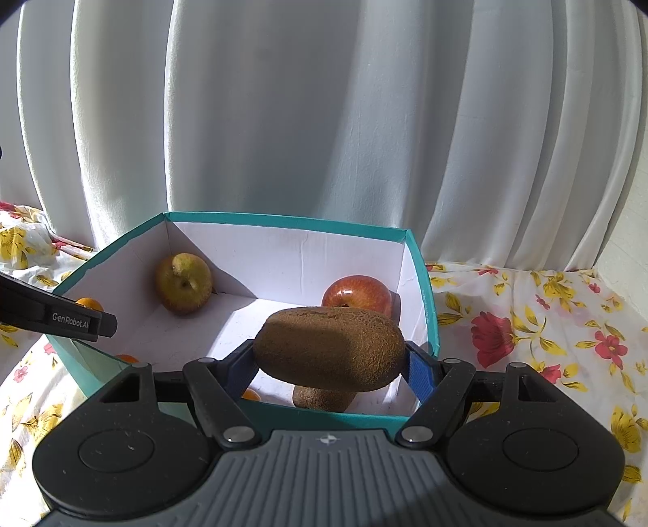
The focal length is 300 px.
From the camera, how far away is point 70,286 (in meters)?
0.194

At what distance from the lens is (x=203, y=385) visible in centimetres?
7.5

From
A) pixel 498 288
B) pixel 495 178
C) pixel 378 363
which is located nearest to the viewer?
pixel 378 363

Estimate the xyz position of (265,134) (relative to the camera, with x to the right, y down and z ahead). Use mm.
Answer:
(-72, -160, 317)

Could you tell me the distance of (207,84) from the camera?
264 millimetres

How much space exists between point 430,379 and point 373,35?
337mm

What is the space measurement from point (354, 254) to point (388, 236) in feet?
0.126

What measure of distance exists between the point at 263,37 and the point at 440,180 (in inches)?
10.76

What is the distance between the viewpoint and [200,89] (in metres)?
0.265

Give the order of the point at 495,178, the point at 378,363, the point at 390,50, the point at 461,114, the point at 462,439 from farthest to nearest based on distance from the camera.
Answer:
the point at 495,178
the point at 461,114
the point at 390,50
the point at 378,363
the point at 462,439

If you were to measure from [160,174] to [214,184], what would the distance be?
0.253 feet

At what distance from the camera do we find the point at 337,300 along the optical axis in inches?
11.05

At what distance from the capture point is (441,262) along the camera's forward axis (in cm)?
42.2

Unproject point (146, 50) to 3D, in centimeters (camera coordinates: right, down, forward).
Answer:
(-21.8, -26.6, 23.7)

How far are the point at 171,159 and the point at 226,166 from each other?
6.8 cm

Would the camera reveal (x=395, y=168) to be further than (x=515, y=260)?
No

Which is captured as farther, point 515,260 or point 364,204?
point 515,260

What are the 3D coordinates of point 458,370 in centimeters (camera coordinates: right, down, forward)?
(4.1, 3.0, 8.4)

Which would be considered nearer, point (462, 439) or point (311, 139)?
point (462, 439)

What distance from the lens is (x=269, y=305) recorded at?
0.343 metres

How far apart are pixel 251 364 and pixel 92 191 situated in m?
0.383

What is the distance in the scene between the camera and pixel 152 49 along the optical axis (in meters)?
0.239

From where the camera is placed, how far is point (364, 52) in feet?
0.878
